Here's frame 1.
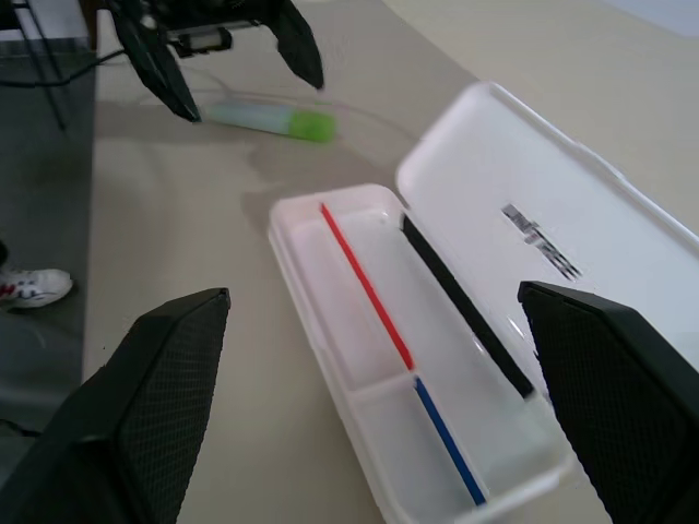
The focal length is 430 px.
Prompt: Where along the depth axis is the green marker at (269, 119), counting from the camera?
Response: about 37.4 centimetres

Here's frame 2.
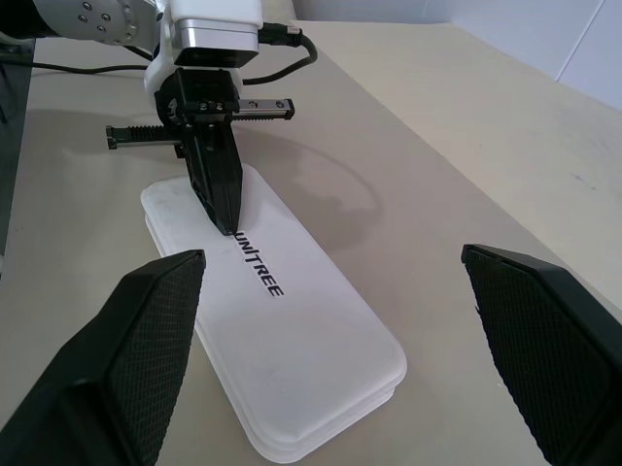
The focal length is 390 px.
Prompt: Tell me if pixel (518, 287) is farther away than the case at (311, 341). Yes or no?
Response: no

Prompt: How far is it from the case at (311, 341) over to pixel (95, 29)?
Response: about 27.0 centimetres

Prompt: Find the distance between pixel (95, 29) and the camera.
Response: about 27.7 centimetres

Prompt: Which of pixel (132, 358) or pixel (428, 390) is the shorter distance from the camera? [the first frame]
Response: pixel (132, 358)

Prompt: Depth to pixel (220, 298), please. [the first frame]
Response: about 9.7 centimetres

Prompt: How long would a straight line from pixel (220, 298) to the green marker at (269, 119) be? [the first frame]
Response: about 31.0 centimetres

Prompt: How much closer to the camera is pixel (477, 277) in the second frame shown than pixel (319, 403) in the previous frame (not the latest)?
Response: 11.6 centimetres

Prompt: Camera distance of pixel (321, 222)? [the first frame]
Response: about 29.3 centimetres

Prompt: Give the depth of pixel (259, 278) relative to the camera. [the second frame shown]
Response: about 23.0 centimetres

